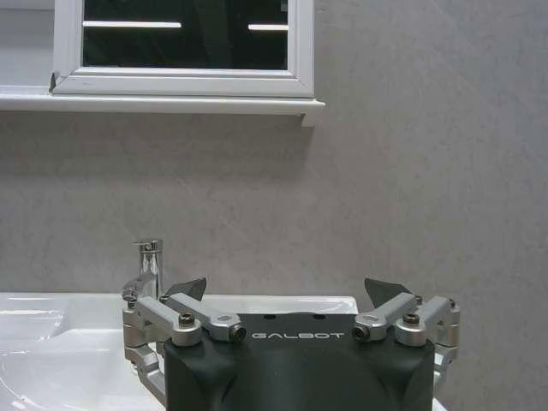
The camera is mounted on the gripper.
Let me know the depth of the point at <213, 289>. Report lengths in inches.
27.8 in
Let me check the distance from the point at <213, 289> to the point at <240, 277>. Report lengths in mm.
61 mm
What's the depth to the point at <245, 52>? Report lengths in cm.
62.6 cm
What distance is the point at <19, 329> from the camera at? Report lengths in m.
0.631 m
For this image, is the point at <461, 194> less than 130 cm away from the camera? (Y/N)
Y
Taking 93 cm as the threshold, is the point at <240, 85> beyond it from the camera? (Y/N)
N
